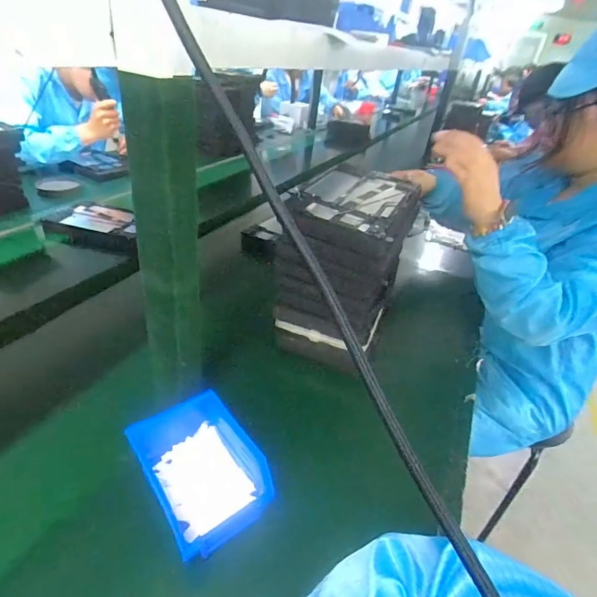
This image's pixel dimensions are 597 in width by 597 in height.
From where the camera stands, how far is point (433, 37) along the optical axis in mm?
1522

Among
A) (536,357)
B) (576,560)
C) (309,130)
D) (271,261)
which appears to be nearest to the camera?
(271,261)

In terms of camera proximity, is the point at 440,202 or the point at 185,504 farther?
the point at 440,202

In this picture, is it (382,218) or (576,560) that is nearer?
(382,218)

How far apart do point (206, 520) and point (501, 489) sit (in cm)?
123.1

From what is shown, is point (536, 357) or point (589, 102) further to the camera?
point (536, 357)

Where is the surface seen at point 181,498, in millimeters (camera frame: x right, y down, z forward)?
(-130, 222, 437)

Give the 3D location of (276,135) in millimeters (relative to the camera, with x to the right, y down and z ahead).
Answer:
(-119, -871, 2101)

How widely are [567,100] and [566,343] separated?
455 millimetres

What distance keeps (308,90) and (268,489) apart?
2.48 meters

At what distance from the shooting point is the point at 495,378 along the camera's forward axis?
0.86 meters

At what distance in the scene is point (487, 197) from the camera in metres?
0.53

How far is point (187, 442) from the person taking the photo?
0.48 meters

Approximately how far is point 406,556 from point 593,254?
1.952 feet

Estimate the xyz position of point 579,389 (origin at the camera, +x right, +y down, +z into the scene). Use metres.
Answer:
(0.574, 0.185, 0.804)

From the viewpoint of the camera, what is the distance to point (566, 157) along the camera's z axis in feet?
2.60

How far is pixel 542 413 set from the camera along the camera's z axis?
835 mm

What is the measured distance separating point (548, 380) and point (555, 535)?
2.154ft

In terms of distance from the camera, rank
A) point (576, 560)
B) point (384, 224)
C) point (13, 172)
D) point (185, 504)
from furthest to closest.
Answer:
1. point (576, 560)
2. point (13, 172)
3. point (384, 224)
4. point (185, 504)

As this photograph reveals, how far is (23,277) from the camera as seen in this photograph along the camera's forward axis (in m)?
1.01

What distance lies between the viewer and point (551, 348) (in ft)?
2.57

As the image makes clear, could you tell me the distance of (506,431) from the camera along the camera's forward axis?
2.821 feet

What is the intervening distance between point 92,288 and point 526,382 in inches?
35.34
